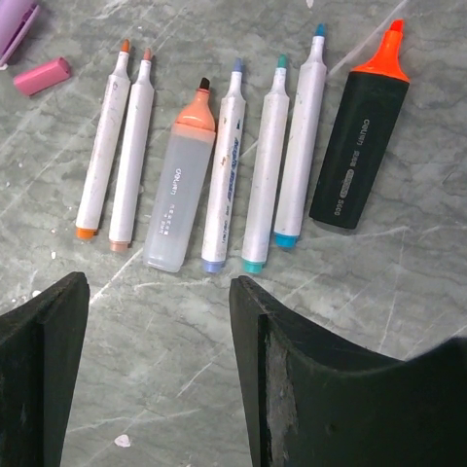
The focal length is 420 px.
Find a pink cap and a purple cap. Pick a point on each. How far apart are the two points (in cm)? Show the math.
Pink cap: pixel (48, 73), depth: about 23.6 cm
Purple cap: pixel (5, 29), depth: about 22.8 cm
Gap across the image: about 3.0 cm
Depth gap = 23.6 - 22.8 = 0.8 cm
Total distance = sqrt(gap across the image^2 + depth gap^2) = sqrt(3.0^2 + 0.8^2) = 3.1 cm
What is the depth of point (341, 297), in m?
0.225
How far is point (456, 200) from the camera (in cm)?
20.7
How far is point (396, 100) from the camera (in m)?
0.195
